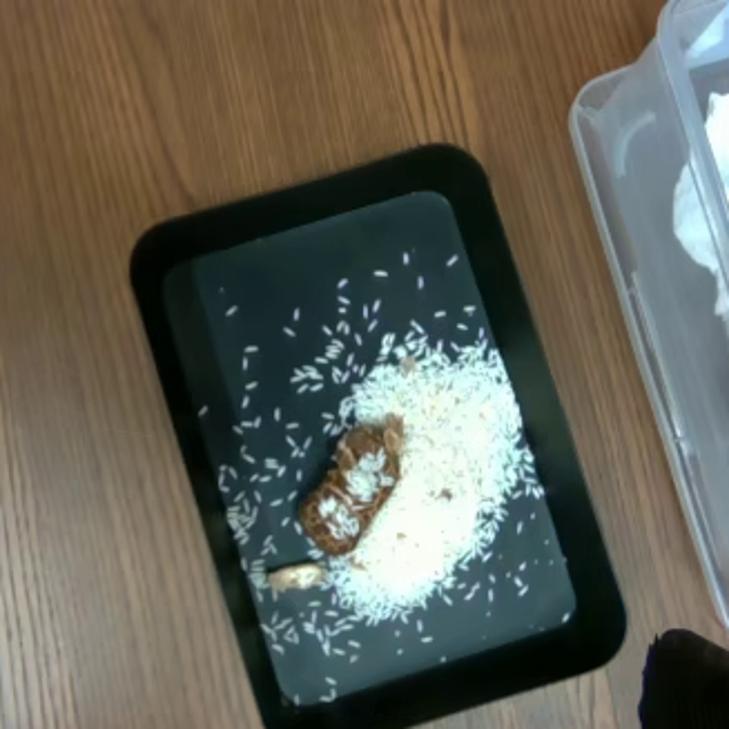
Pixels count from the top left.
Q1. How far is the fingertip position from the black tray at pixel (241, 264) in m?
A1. My estimate: 0.322 m.

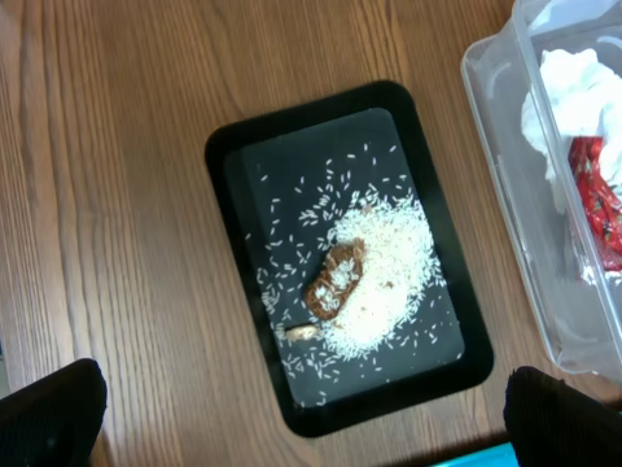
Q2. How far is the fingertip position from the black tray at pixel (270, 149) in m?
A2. My estimate: 0.322 m.

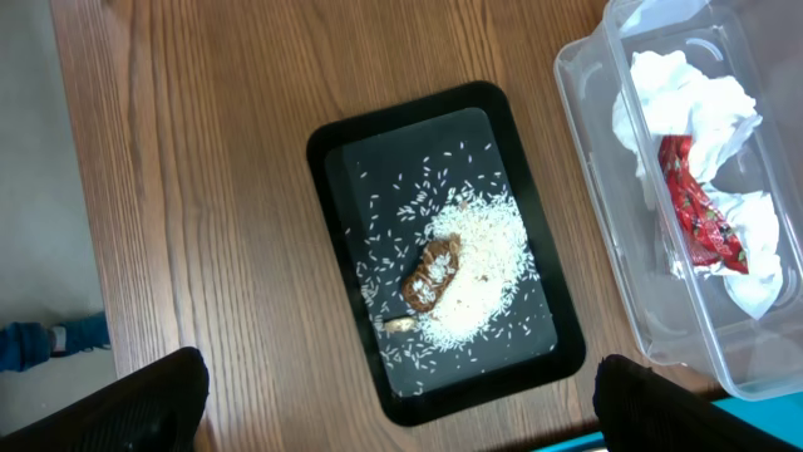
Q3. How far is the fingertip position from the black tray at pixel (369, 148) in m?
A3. My estimate: 0.322 m.

